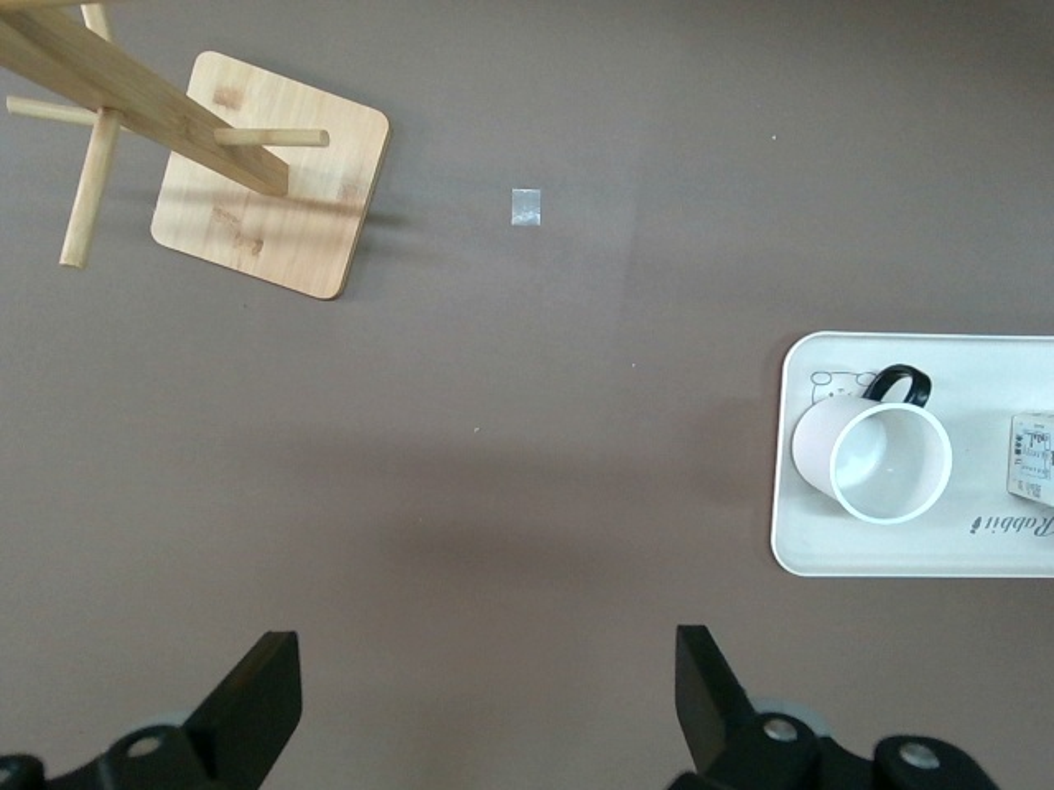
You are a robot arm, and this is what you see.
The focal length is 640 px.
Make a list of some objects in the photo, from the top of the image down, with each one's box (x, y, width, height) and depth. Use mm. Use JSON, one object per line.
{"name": "wooden mug rack", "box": [0, 0, 390, 298], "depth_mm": 483}
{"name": "clear tape piece", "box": [511, 189, 31, 36], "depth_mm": 532}
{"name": "white tray", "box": [771, 332, 283, 246], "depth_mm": 574}
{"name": "white mug", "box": [792, 365, 160, 160], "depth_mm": 565}

